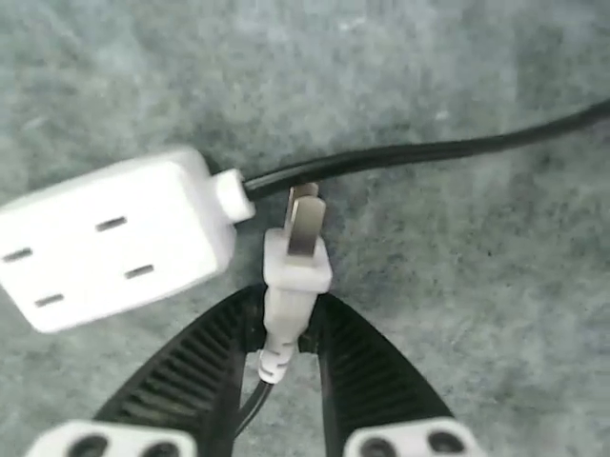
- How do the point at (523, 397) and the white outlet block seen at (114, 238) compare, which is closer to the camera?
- the white outlet block seen at (114, 238)
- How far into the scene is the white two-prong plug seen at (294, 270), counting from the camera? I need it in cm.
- Roughly 10 cm.
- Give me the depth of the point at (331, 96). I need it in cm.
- I'd estimate 9 cm.
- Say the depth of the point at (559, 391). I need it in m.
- Somewhere near 0.13 m.
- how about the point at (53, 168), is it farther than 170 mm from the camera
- nope
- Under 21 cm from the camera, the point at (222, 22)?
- yep
